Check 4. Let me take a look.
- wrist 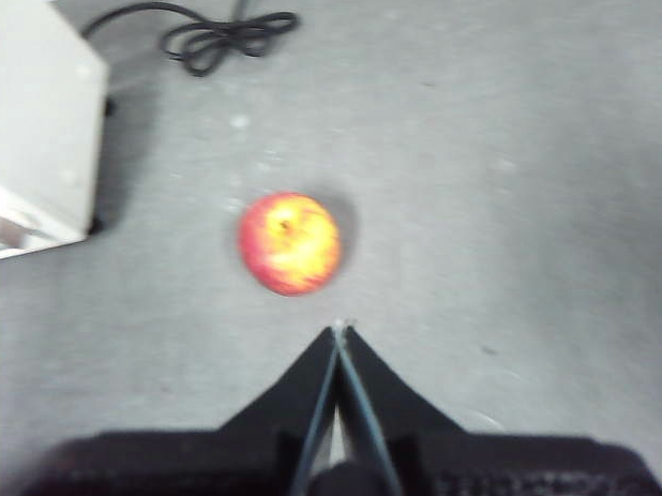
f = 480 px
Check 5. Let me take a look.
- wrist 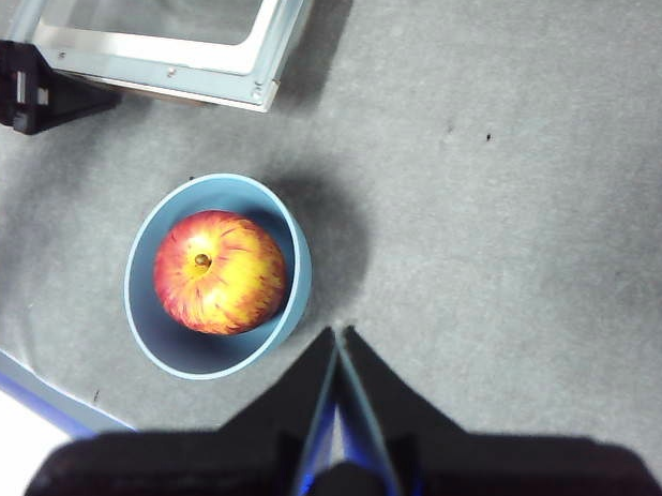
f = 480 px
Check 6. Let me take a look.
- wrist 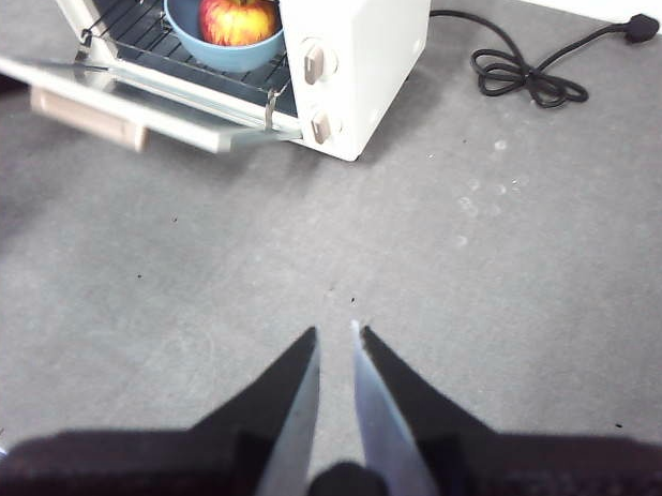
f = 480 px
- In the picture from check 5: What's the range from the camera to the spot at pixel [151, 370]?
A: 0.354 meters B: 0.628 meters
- A
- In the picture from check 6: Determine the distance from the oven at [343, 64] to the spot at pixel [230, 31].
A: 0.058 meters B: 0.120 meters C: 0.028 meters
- B
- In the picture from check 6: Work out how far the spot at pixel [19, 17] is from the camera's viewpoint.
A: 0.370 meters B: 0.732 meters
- B
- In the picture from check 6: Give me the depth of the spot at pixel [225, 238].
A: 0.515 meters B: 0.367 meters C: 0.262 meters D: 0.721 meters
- A
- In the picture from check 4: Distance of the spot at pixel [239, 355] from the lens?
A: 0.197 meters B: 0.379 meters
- B
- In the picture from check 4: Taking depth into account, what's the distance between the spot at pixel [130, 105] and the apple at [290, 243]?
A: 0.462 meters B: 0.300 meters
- B
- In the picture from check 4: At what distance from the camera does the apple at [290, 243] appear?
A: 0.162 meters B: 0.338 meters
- B
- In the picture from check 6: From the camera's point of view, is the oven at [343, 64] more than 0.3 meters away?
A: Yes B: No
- A
